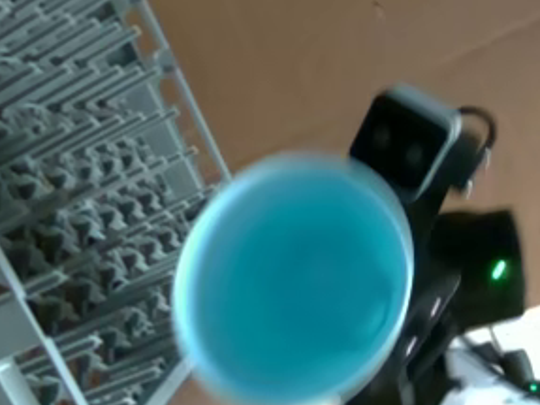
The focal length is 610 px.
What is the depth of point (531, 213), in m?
0.935
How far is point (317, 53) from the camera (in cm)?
93.4
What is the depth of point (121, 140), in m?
0.754
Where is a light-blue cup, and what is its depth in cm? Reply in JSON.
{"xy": [294, 270], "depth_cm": 22.5}
